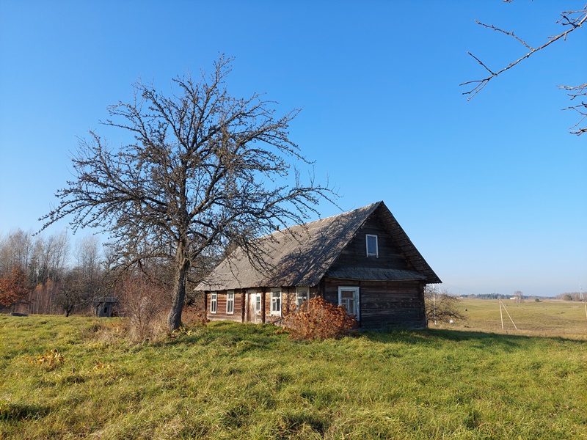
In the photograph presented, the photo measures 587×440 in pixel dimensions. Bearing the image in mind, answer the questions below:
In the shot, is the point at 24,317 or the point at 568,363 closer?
the point at 568,363

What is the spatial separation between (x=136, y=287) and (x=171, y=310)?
253cm

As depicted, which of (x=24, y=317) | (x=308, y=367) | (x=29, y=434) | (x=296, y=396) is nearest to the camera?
(x=29, y=434)

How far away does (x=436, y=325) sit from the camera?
39.9 m

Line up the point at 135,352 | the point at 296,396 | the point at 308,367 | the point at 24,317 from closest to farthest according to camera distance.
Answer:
1. the point at 296,396
2. the point at 308,367
3. the point at 135,352
4. the point at 24,317

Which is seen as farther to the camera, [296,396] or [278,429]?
[296,396]

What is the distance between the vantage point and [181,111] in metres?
17.5

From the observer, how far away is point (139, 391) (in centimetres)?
784

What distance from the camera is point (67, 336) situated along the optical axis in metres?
15.4

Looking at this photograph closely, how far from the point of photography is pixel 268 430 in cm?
601

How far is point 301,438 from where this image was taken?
5.95 metres

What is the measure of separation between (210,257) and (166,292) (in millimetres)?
3338

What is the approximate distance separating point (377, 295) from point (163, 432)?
1627 centimetres

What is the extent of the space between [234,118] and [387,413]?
14.6 m

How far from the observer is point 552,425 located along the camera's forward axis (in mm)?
6945

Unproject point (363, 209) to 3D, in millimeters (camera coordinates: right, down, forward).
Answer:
(4244, -644, 22047)

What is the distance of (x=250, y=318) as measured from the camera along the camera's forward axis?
23953 mm

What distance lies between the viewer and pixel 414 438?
5.99 m

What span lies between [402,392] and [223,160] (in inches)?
486

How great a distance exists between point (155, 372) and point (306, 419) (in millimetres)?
4799

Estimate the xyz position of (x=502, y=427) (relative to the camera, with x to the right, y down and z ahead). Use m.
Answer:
(3.80, 3.79, 6.63)

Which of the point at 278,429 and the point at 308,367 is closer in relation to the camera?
the point at 278,429

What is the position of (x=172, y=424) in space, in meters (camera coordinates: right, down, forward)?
(-2.01, 3.41, 6.06)
